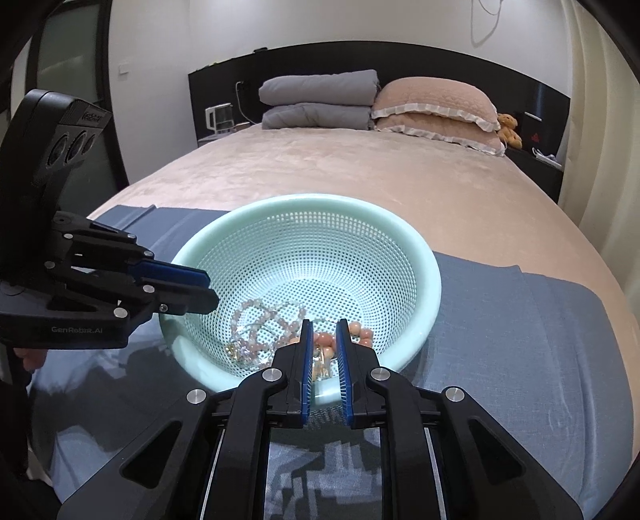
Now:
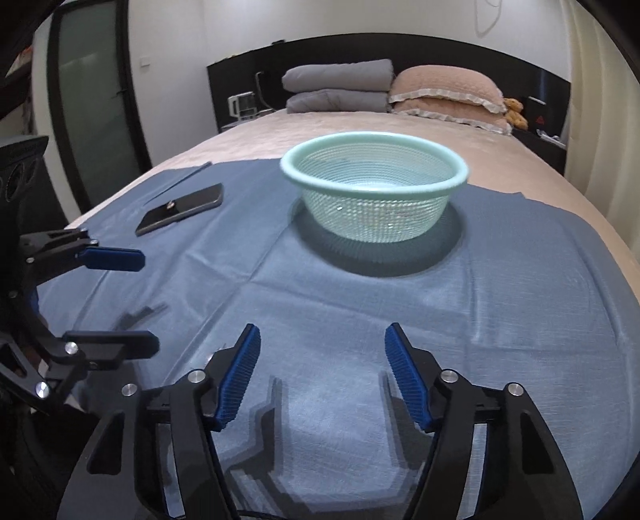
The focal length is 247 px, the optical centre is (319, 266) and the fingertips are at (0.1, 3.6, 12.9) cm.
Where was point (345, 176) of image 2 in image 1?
[284, 255]
